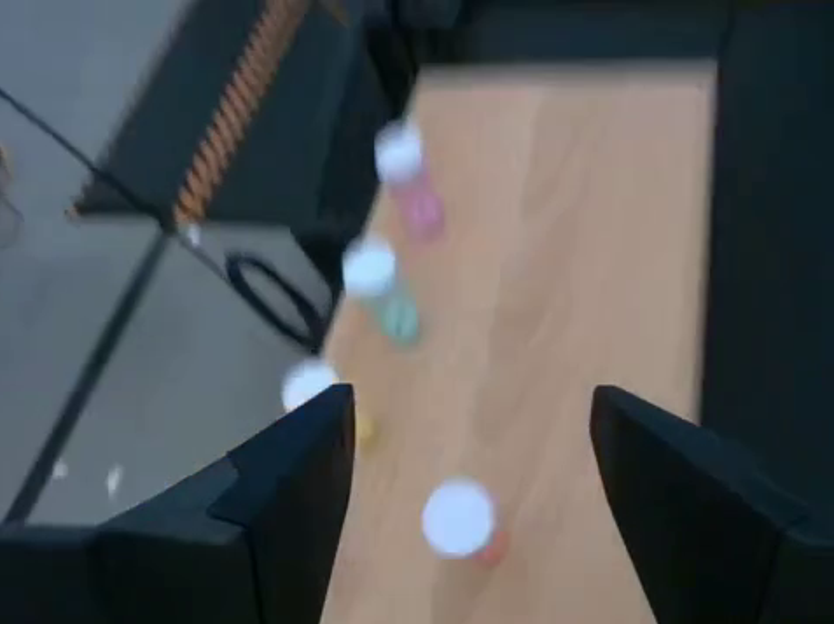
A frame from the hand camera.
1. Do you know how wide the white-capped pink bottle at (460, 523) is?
around 2.6 cm
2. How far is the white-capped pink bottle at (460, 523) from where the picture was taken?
around 20.8 cm
